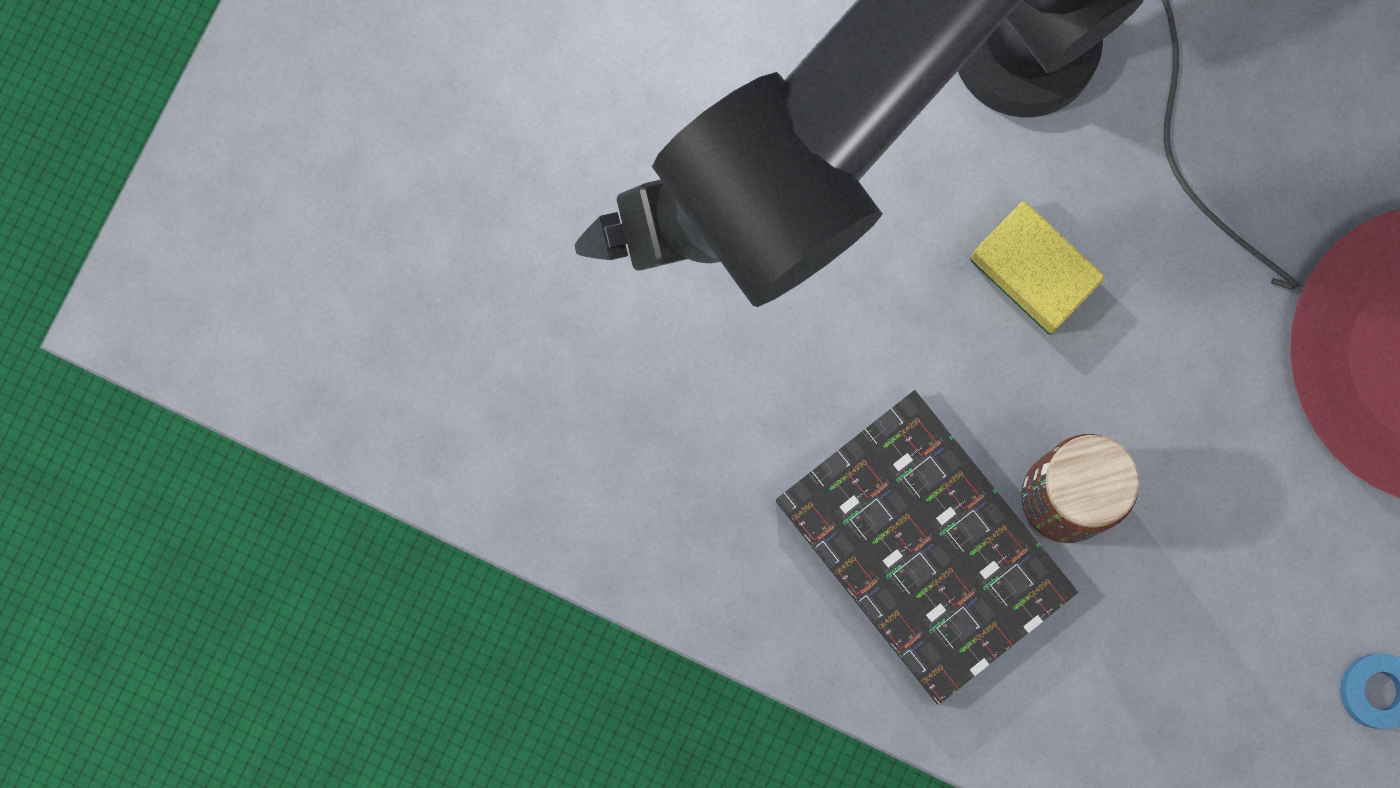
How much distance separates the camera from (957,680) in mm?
2016

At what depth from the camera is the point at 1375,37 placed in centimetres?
212.2

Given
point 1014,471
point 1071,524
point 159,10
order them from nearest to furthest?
point 1071,524
point 1014,471
point 159,10

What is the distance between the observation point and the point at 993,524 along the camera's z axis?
2.03m

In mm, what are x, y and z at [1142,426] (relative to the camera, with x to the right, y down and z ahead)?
(377, 28, 2074)

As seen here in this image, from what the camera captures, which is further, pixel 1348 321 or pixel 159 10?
pixel 159 10

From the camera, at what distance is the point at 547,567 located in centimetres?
205.6

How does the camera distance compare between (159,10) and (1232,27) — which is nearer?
(1232,27)

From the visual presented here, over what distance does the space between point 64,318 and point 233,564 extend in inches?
36.14

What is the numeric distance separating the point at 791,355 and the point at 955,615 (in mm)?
262

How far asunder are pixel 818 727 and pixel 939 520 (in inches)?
37.44

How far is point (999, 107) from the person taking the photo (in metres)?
2.09

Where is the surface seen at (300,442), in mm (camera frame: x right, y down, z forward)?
(-340, 41, 2069)

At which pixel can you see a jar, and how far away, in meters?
[1080,488], 1.926 meters

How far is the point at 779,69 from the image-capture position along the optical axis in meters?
2.12

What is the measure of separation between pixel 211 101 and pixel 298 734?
105.8 centimetres

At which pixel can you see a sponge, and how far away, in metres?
(1036, 267), 2.054 metres

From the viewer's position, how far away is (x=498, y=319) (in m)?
2.08

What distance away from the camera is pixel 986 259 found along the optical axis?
2.06m
